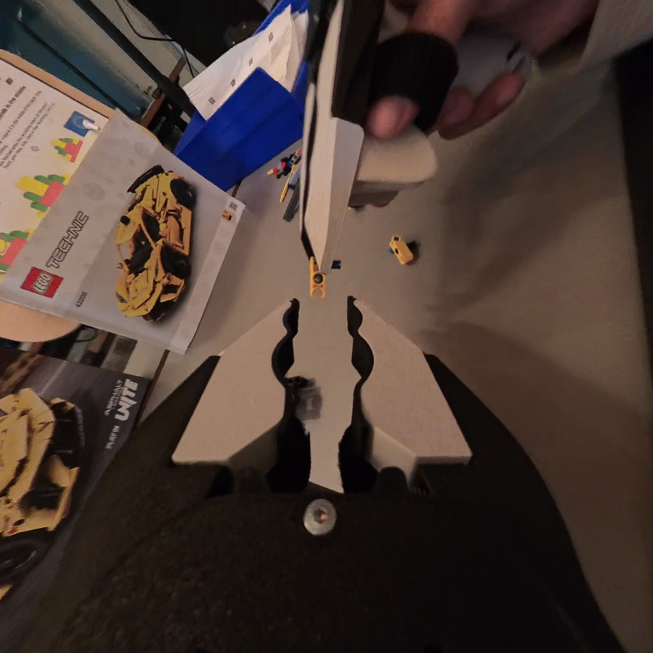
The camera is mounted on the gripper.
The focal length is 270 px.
measured depth of the surface at (641, 98): 15 centimetres
measured depth of the surface at (26, 550): 31 centimetres
measured depth of the surface at (348, 219): 28 centimetres
measured depth of the surface at (196, 220): 42 centimetres
measured depth of the surface at (205, 14): 104 centimetres
measured depth of the surface at (557, 347): 14 centimetres
the surface at (202, 371) camera depth: 9 centimetres
